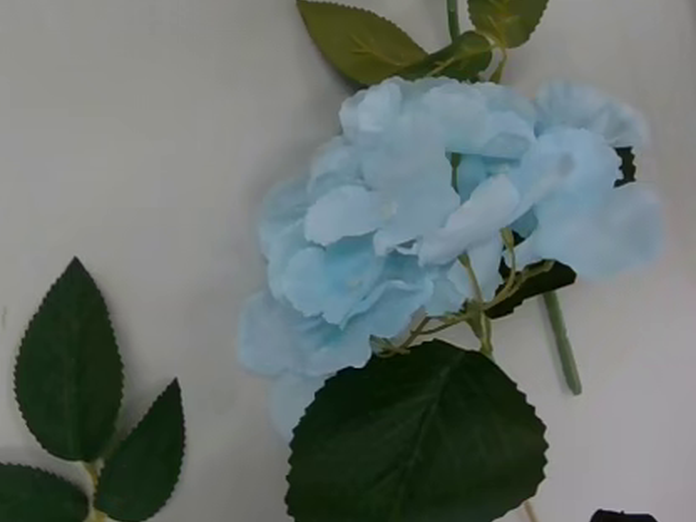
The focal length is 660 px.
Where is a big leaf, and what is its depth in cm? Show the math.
Location: (385, 465)
Endpoints: (290, 511), (522, 395)
Size in the image = √((522 - 290)² + (511 - 395)²) = 259 px
True size ≈ 9.2 cm
Distance = focal length × true size / size in the image = 660 × 9.2 / 259 = 23.4 cm
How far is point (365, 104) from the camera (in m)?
0.248
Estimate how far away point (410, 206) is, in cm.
22.5
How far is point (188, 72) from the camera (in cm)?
27.0
